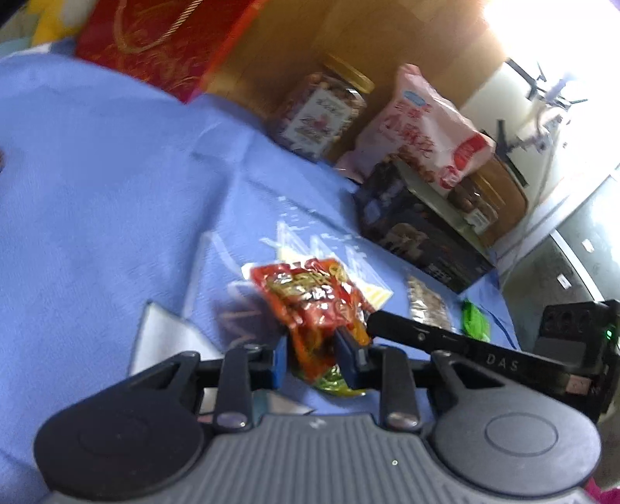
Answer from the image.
| pink bag position in the image | <422, 128> |
| the point at <239, 389> depth estimate (cm) | 7 |
| red snack packet pixel | <314, 306> |
| distance from camera to the point at <81, 368> (cm) | 9 |
